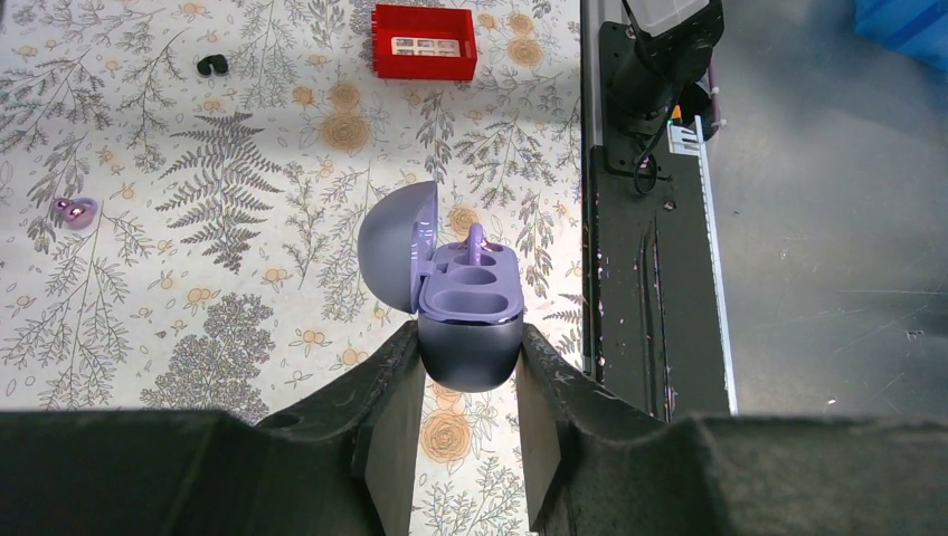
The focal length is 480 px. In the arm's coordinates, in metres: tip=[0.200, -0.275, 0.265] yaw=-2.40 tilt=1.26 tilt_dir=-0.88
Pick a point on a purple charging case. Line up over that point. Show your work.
Purple charging case: at (452, 284)
Spot straight below the gripper: (469, 333)
Offset right in the picture ≈ -0.009 m
Offset up in the picture ≈ 0.005 m
Picture right, in the arm's axes = (cos(yaw), sin(yaw)) = (cos(-2.40), sin(-2.40)) = (-0.737, -0.675)
Picture up, in the arm's axes = (-sin(yaw), cos(yaw)) = (0.675, -0.737)
Move = offset right × picture right + offset up × picture up = -0.009 × (-0.737, -0.675) + 0.005 × (0.675, -0.737) = (0.010, 0.002) m
Goal = tip + move = (0.200, -0.275) + (0.010, 0.002) = (0.210, -0.273) m
Length of the move = √(0.010² + 0.002²) = 0.010 m
Lined up already (within 0.02 m)? 0.010 < 0.02, so yes
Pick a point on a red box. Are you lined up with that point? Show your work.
Red box: at (423, 36)
Spot straight below the gripper: (469, 333)
Offset right in the picture ≈ -0.016 m
Offset up in the picture ≈ 0.381 m
Picture right, in the arm's axes = (cos(yaw), sin(yaw)) = (cos(-2.40), sin(-2.40)) = (-0.737, -0.675)
Picture up, in the arm's axes = (-sin(yaw), cos(yaw)) = (0.675, -0.737)
Move = offset right × picture right + offset up × picture up = -0.016 × (-0.737, -0.675) + 0.381 × (0.675, -0.737) = (0.269, -0.270) m
Goal = tip + move = (0.200, -0.275) + (0.269, -0.270) = (0.469, -0.545) m
Length of the move = √(0.269² + (-0.270)²) = 0.381 m
Lined up (within 0.02 m)? 0.381 ≥ 0.02, so no
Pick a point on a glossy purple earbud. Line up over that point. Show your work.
Glossy purple earbud: at (74, 211)
Spot straight below the gripper: (469, 333)
Offset right in the picture ≈ -0.280 m
Offset up in the picture ≈ 0.146 m
Picture right, in the arm's axes = (cos(yaw), sin(yaw)) = (cos(-2.40), sin(-2.40)) = (-0.737, -0.675)
Picture up, in the arm's axes = (-sin(yaw), cos(yaw)) = (0.675, -0.737)
Move = offset right × picture right + offset up × picture up = -0.280 × (-0.737, -0.675) + 0.146 × (0.675, -0.737) = (0.305, 0.081) m
Goal = tip + move = (0.200, -0.275) + (0.305, 0.081) = (0.505, -0.194) m
Length of the move = √(0.305² + 0.081²) = 0.316 m
Lined up already (within 0.02 m)? 0.316 ≥ 0.02, so no
